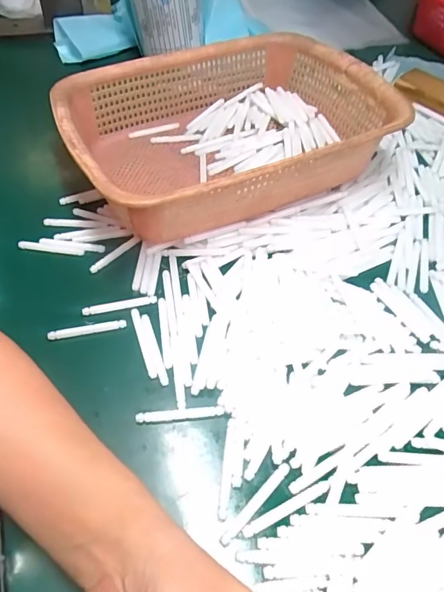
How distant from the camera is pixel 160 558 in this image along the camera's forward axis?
0.681 feet

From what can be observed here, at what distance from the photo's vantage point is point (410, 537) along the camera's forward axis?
0.277 m

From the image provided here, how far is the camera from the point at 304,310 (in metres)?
0.356

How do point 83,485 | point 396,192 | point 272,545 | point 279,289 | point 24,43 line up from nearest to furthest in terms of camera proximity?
point 83,485
point 272,545
point 279,289
point 396,192
point 24,43

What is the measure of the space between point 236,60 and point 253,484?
414 millimetres

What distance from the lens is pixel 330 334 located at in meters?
0.345

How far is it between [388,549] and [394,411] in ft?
0.264

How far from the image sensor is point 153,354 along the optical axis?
33.7 centimetres

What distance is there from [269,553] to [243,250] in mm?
213

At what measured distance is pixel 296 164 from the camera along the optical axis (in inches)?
13.91

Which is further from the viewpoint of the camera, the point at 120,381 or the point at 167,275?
the point at 167,275

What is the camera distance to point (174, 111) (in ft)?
1.592

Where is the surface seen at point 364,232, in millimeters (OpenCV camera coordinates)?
(123, -56, 403)

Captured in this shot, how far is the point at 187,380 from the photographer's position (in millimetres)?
326

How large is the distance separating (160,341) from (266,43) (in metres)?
0.349

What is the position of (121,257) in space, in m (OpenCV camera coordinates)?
(-0.086, -0.033, 0.384)

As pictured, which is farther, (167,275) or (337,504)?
(167,275)

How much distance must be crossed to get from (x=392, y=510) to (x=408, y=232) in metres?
0.226

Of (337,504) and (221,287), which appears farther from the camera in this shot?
(221,287)

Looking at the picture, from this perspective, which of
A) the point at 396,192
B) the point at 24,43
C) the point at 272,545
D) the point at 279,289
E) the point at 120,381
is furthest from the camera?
the point at 24,43

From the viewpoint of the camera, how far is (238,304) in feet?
1.171

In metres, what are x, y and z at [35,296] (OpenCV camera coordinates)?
(-0.149, 0.001, 0.358)

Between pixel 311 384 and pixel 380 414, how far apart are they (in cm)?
4.7
